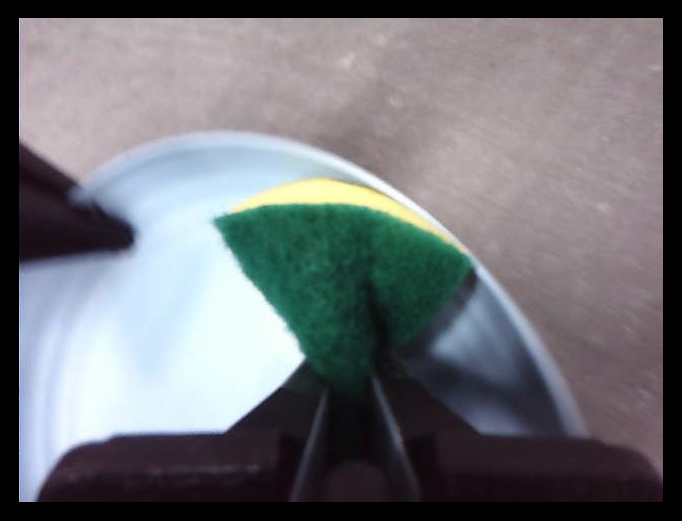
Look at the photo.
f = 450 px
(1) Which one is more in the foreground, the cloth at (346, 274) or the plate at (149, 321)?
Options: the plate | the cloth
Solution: the cloth
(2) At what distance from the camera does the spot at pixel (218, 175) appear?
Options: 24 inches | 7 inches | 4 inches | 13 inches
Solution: 7 inches
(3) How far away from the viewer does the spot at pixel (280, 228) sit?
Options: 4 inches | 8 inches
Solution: 4 inches
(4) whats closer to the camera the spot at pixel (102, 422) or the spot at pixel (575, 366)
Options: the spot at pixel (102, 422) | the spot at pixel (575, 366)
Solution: the spot at pixel (102, 422)
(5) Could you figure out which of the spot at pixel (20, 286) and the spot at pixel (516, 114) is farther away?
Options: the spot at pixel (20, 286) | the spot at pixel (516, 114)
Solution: the spot at pixel (516, 114)
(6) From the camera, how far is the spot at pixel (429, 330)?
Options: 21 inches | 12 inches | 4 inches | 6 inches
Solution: 6 inches
